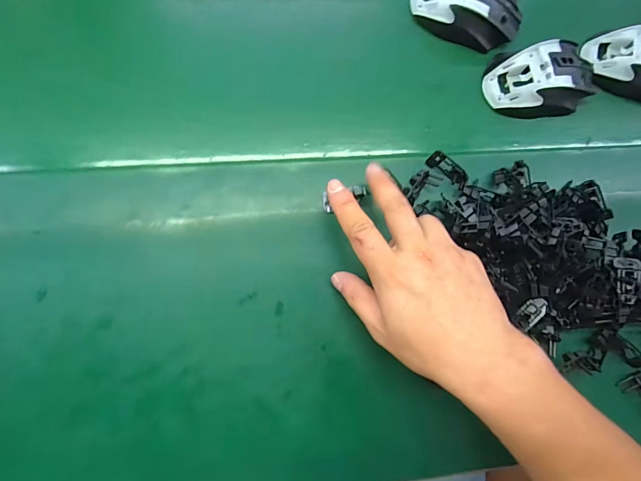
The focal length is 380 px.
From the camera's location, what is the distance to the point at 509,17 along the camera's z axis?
15.02 inches

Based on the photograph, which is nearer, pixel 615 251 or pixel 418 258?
pixel 418 258

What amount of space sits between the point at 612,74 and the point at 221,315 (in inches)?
18.26

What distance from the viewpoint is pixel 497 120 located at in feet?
1.262

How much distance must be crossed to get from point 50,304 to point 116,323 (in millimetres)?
59

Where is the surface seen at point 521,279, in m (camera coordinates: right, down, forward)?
(0.182, 0.035, 0.330)

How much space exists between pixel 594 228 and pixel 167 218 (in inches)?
16.06

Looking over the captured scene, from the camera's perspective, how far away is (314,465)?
33.0 cm

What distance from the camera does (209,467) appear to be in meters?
0.321

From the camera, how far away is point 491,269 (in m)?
0.342

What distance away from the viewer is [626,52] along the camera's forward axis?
372 mm

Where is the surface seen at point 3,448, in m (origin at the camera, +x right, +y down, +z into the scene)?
(-0.260, 0.171, 0.325)

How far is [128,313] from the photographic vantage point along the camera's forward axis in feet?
1.123

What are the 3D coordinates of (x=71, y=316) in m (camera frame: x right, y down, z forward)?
(-0.216, 0.067, 0.341)

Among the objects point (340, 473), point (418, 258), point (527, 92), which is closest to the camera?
point (418, 258)

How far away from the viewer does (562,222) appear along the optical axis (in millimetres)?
344

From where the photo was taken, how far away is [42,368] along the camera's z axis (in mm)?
335

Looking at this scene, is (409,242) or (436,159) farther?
(436,159)

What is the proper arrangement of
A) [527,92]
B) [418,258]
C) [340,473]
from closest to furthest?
[418,258] < [340,473] < [527,92]

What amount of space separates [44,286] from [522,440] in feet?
1.313

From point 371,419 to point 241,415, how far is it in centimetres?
11.5

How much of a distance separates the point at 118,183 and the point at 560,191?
0.418 metres

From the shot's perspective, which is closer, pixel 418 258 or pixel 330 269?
pixel 418 258
